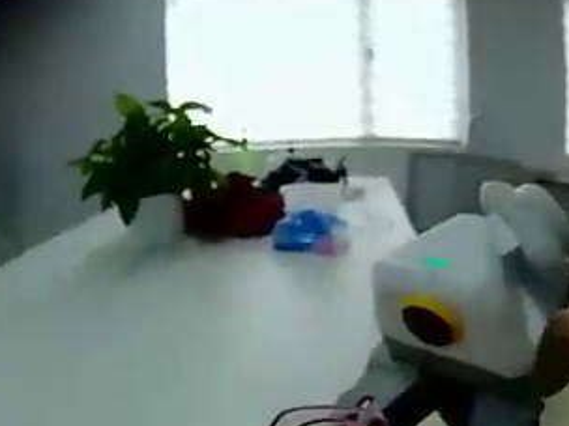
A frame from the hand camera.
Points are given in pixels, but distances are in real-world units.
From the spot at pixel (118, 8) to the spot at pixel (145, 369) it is 2.38 m.
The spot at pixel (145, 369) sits 0.42 m from the camera.
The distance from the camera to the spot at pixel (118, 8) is 2.07 m.
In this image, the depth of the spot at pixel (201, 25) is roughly 2.11 m.
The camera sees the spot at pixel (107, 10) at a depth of 2.07 m.
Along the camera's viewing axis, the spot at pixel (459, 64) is 1.94 m out.
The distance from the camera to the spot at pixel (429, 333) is 0.14 m.
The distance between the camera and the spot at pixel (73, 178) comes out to 2.30 m.
